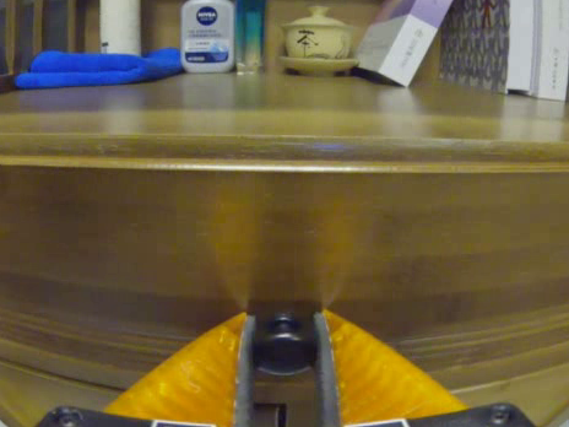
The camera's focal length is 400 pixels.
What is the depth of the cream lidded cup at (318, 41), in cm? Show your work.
Real size ~ 7.2 cm
Endpoints: (283, 41), (353, 41)
Apparent size = 353 - 283 = 70 px
Distance = focal length * real size / apparent size = 400 * 7.2 / 70 = 41.1 cm
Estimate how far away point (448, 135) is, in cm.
12.8
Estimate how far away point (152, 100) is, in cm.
21.0
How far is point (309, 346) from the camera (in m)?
0.12
